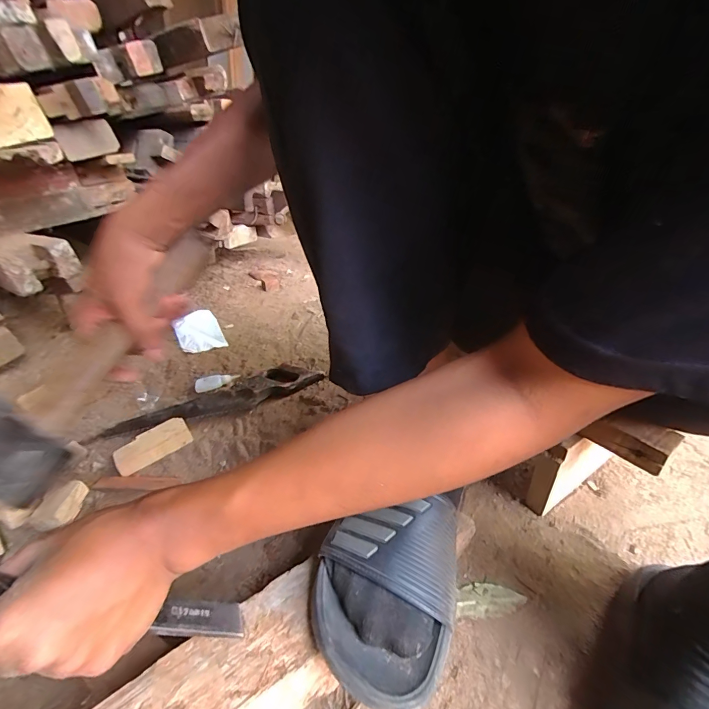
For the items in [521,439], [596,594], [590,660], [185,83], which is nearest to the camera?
[521,439]

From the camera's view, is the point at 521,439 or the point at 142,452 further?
the point at 142,452

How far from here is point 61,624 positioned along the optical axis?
0.193 m

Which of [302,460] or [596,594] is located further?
[596,594]

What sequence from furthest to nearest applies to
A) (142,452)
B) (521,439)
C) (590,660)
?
1. (142,452)
2. (590,660)
3. (521,439)

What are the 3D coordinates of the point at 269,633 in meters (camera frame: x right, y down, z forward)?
(-0.063, 0.206, 0.279)

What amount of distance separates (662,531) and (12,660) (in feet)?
1.815

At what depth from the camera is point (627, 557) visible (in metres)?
0.392

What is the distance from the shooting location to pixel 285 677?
254 millimetres

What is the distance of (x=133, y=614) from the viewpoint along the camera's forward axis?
219 mm

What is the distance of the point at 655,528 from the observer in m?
0.417

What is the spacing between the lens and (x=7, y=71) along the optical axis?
0.615 m

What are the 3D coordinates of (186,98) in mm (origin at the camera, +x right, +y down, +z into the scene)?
(-364, -554, 817)

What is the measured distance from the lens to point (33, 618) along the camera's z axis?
0.186m

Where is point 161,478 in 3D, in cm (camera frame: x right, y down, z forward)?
(-27.6, 17.7, 54.1)

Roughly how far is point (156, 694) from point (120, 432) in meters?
0.473

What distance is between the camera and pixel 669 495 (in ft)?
1.487

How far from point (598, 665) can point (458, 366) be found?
309 millimetres

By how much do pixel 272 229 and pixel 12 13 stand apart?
715 millimetres

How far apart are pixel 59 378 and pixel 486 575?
0.756 m

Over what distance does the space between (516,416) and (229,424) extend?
536mm

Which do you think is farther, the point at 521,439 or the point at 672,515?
the point at 672,515

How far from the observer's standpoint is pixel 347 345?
27.3 cm
